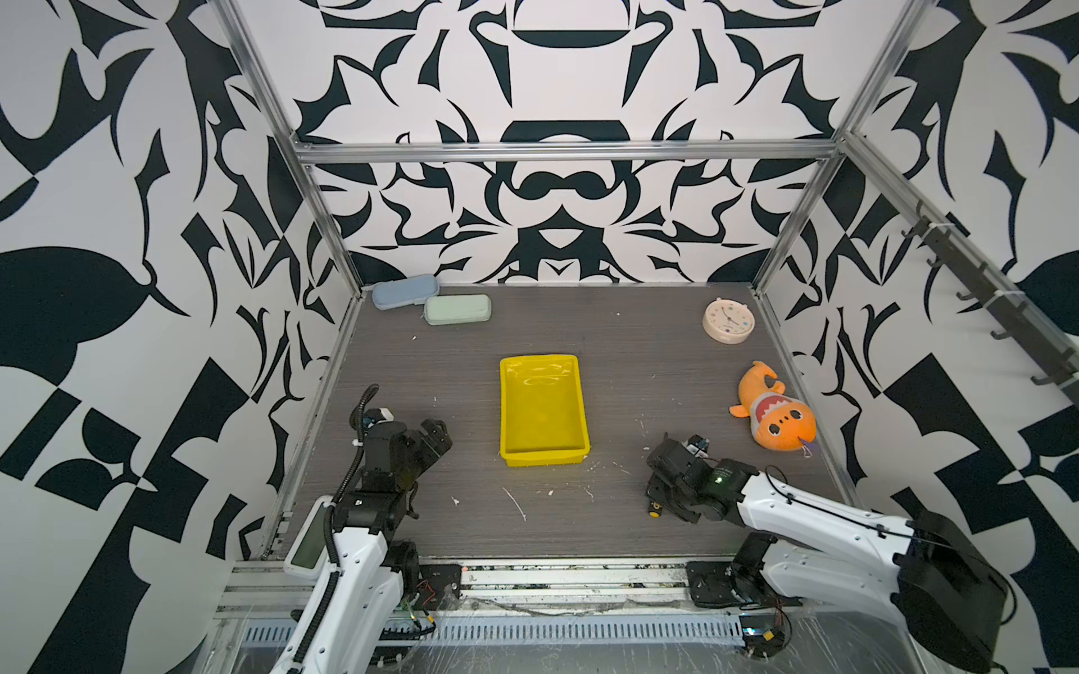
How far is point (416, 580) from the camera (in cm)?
69.4
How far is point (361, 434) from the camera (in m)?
0.623
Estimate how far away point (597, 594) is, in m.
0.750
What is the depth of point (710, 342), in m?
1.118
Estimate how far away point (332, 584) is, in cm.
49.0
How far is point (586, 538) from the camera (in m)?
0.813
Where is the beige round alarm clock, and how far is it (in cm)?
(727, 321), 112.2 cm
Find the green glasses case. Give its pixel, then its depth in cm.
(463, 307), 114.5 cm
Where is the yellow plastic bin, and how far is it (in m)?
(544, 422), 0.972 m
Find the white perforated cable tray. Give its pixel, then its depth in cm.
(598, 628), 71.8 cm
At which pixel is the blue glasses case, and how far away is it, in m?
(385, 295), 1.181 m
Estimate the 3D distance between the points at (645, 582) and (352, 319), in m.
0.993
